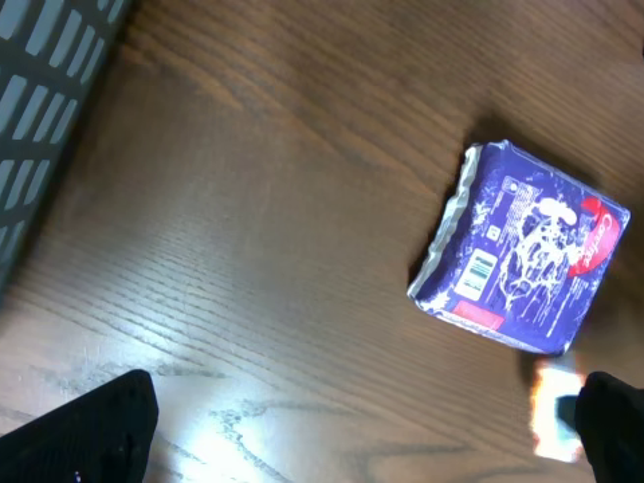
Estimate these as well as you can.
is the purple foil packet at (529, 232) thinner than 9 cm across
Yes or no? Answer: no
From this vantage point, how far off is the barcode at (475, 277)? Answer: 29.6 cm
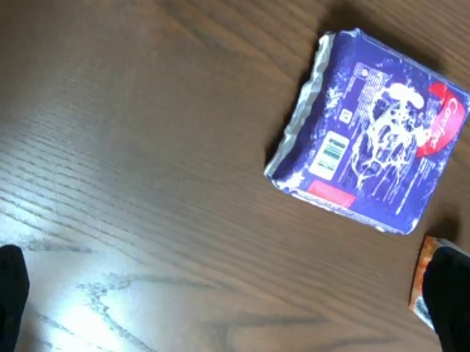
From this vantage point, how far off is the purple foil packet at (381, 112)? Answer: 30.0 cm
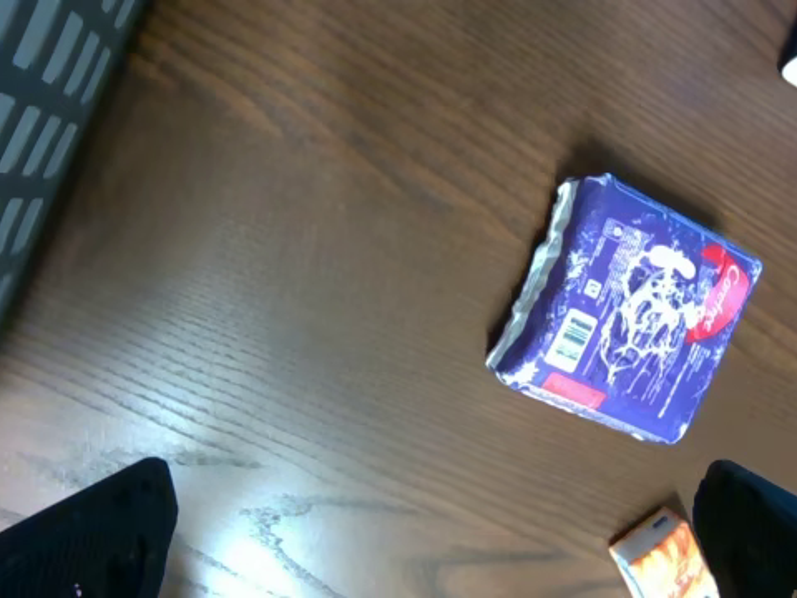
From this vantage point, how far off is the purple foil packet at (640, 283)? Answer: 30.0 cm
